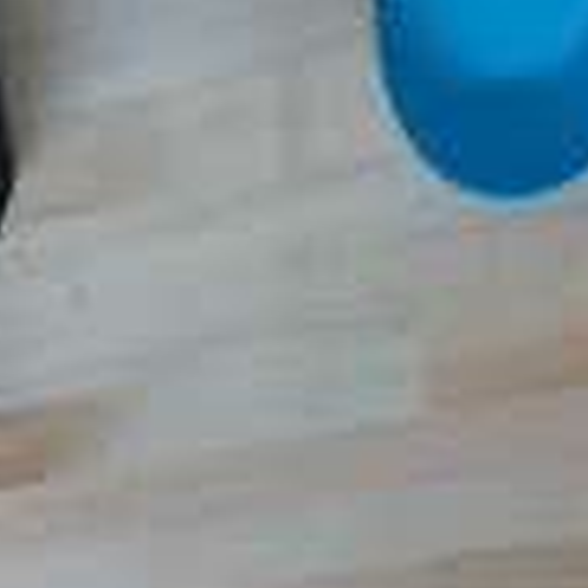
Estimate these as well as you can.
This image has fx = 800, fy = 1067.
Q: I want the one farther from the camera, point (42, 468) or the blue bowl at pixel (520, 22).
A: Comparing point (42, 468) with the blue bowl at pixel (520, 22), the object at greater depth is point (42, 468).
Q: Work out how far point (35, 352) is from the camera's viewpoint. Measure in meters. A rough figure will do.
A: From the viewpoint of this photo, point (35, 352) is 0.35 m away.
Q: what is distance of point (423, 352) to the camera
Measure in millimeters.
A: Seen from the camera, point (423, 352) lies at a depth of 357 mm.
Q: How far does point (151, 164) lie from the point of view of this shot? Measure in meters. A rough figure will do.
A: Point (151, 164) sits 0.32 m from the camera.
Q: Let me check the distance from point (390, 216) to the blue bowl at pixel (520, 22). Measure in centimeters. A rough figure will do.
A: The 3D distance between point (390, 216) and the blue bowl at pixel (520, 22) comes to 7 cm.
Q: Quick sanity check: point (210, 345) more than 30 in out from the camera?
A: no
